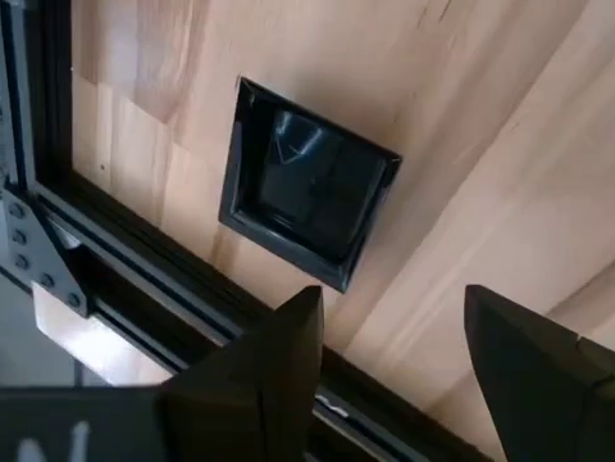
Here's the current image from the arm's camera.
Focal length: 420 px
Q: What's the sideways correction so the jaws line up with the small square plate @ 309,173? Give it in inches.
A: Left 1.1 inches.
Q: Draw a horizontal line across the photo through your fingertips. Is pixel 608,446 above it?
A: No.
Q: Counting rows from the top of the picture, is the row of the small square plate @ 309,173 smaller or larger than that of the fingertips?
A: Smaller.
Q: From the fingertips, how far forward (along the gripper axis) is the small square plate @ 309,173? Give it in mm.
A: About 56 millimetres.
